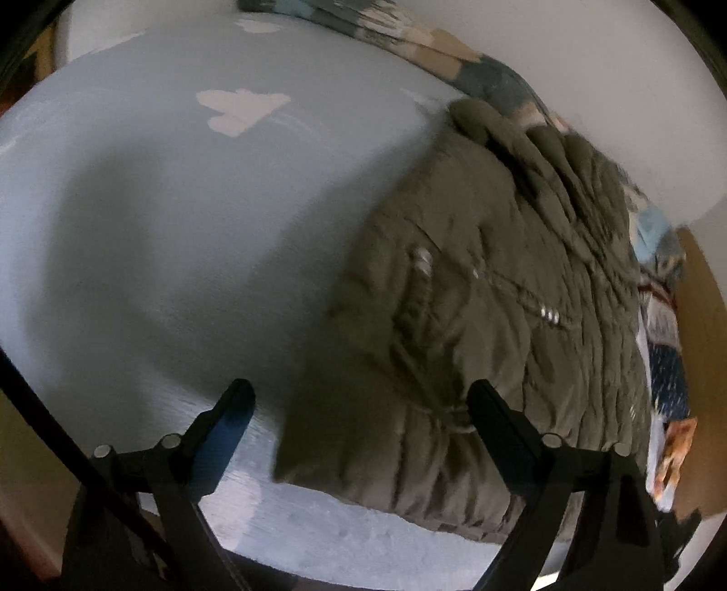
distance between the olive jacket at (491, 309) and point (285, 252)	0.127 meters.
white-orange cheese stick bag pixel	Not in view.
